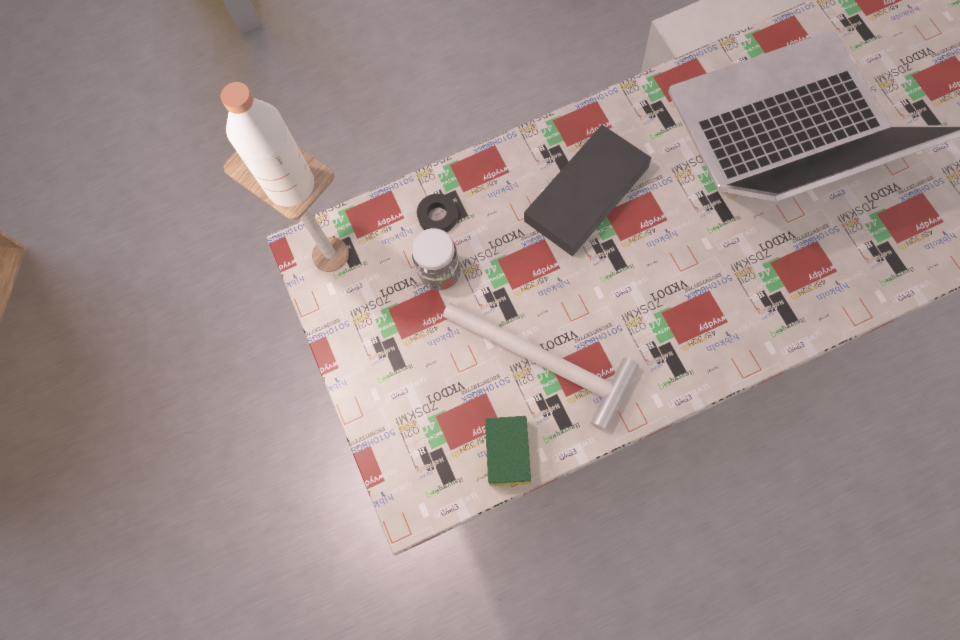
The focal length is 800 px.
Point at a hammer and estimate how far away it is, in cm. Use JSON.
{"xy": [555, 364], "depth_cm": 117.3}
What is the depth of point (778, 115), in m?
1.293
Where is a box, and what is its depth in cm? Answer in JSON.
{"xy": [587, 189], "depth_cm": 124.8}
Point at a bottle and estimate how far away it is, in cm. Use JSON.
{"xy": [266, 146], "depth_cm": 86.9}
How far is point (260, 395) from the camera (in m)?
2.006
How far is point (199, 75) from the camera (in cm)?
232.2
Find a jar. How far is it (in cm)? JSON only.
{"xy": [436, 259], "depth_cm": 115.9}
